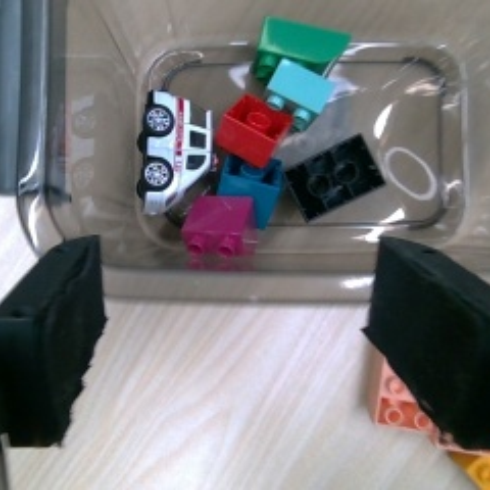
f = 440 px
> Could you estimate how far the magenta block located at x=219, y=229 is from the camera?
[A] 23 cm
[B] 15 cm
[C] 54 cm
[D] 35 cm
A
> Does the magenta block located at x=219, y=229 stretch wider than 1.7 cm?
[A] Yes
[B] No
A
